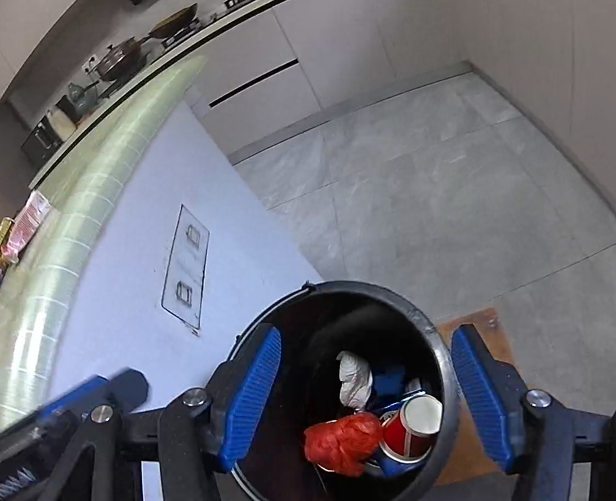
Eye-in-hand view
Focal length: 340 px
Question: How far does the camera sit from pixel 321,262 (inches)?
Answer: 51.0

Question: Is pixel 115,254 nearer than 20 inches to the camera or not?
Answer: Yep

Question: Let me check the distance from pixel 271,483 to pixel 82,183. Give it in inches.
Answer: 15.4

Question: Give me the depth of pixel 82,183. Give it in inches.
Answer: 13.1

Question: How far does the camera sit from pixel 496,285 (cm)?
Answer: 91.1

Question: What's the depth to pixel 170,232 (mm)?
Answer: 482

